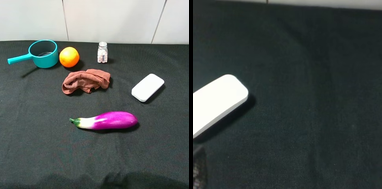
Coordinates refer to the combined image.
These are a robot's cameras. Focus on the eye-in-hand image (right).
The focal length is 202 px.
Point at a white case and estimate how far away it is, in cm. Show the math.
Pixel: (208, 105)
Edge pixels: (197, 90), (218, 120)
Span in the image = sqrt((218 - 197)^2 + (120 - 90)^2) = 37 px
Real span: about 7.3 cm
Distance from the camera = focal length * real span / span in the image = 202 * 7.3 / 37 = 39.9 cm
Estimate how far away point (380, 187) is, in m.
0.370
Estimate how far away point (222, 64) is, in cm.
45.3
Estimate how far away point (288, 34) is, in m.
0.518
